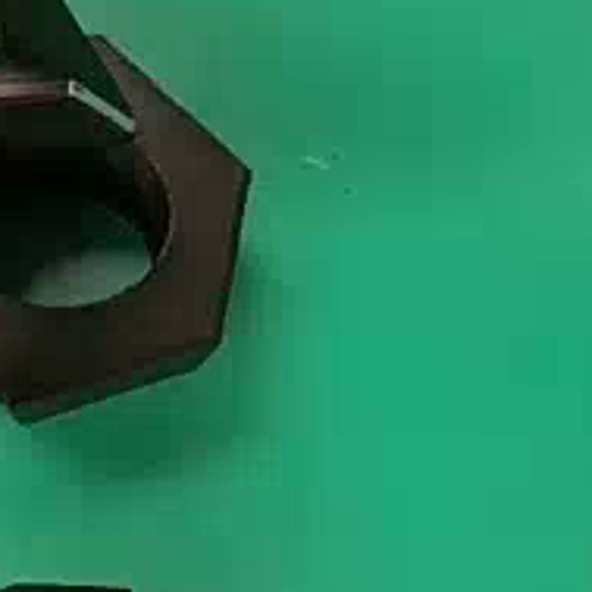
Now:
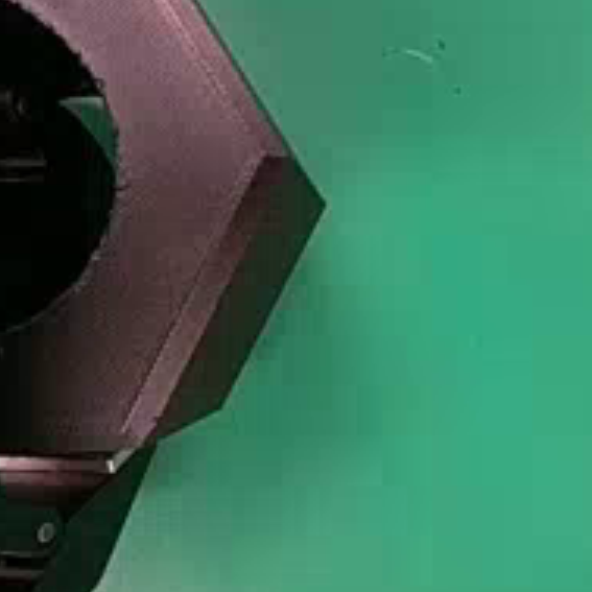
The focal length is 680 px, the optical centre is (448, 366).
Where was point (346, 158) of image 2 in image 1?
[258, 246]
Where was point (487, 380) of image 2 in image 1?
[379, 418]
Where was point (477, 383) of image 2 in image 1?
[371, 421]
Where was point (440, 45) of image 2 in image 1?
[332, 155]
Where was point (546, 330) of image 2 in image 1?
[426, 376]
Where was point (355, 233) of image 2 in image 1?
[267, 305]
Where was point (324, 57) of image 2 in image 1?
hidden
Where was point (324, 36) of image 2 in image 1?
[238, 151]
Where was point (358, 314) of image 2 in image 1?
[271, 369]
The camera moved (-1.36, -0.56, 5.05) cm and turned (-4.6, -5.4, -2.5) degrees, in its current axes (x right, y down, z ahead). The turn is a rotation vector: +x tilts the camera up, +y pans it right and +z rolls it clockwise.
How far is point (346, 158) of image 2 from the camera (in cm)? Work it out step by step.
In image 1: (258, 246)
Lens distortion: small
Corrected for the turn = (258, 246) rotated by (4.6, 5.4, 2.5) degrees = (329, 185)
Disparity in y = 185 - 158 = 27 px
Pixels from centre = 185 - 366 = -181 px
Depth = (focal length * move down - pixels from centre * move ahead) / disparity = (680 * (-0.56) - (-181) * 5.05) / 27 = (-380.8 - (-914.05)) / 27 = 533.25 / 27 = 19.8 cm
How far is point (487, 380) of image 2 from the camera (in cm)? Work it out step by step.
In image 1: (379, 418)
Lens distortion: small
Corrected for the turn = (379, 418) rotated by (4.6, 5.4, 2.5) degrees = (442, 362)
Disparity in x = 442 - 487 = -45 px
Pixels from centre = 442 - 448 = -6 px
Depth = (focal length * move right - pixels from centre * move ahead) / disparity = (680 * (-1.36) - (-6) * 5.05) / (-45) = (-924.8 - (-30.3)) / (-45) = -894.5 / (-45) = 19.9 cm
